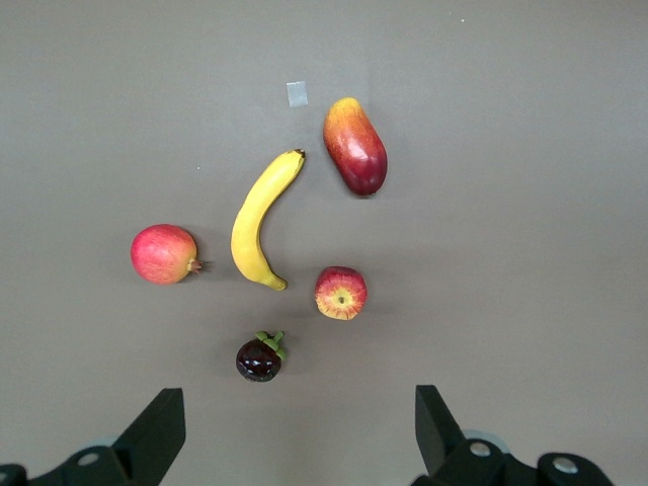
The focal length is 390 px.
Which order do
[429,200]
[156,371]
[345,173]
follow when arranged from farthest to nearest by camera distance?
[156,371] > [429,200] > [345,173]

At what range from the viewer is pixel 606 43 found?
1.630ft

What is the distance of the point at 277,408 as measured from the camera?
1.931 ft

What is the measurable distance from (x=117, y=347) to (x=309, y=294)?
0.952 feet

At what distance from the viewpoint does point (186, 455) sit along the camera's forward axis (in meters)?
0.602

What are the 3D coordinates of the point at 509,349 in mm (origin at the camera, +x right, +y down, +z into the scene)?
(269, 151, 575)

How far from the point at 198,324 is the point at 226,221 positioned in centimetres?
15.6

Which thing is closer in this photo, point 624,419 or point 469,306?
point 469,306

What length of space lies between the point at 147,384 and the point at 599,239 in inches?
26.93

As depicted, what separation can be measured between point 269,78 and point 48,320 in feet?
1.512

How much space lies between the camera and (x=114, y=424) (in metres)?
0.590

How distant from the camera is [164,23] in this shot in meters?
0.485

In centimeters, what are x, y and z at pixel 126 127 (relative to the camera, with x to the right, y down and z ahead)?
(-26.2, -15.7, 50.7)

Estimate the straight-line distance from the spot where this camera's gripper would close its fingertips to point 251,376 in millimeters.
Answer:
383

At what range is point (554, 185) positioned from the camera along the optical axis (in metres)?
0.530

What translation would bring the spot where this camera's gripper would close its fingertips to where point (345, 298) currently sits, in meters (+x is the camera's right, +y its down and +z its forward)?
(0.034, 0.001, 0.328)

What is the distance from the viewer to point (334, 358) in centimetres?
57.4

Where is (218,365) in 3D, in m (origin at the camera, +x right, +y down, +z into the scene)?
(-0.160, 0.172, 0.574)

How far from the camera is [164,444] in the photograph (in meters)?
0.132

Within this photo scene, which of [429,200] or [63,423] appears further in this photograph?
[63,423]

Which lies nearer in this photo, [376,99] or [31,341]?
[376,99]

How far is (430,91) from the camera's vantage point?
1.659 ft

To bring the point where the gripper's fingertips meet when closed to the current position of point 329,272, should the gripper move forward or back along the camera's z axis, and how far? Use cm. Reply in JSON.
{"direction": "forward", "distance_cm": 34.3}

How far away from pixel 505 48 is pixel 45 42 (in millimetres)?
580

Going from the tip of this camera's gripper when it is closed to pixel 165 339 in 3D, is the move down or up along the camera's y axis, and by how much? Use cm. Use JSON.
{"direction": "down", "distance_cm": 7.1}

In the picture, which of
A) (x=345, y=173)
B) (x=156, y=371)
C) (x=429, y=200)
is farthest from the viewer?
(x=156, y=371)

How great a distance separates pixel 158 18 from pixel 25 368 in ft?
1.717
